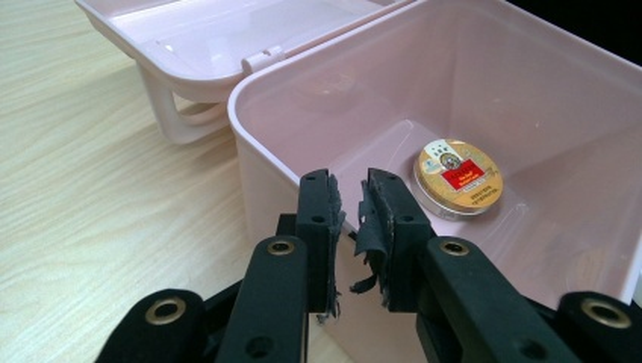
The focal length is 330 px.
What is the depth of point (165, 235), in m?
0.23
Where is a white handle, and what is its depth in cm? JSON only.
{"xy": [183, 127], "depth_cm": 25.1}
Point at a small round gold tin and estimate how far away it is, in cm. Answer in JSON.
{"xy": [458, 185], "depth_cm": 25.9}
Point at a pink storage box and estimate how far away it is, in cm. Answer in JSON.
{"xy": [418, 71], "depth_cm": 27.5}
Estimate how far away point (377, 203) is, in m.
0.09
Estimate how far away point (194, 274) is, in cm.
21.6
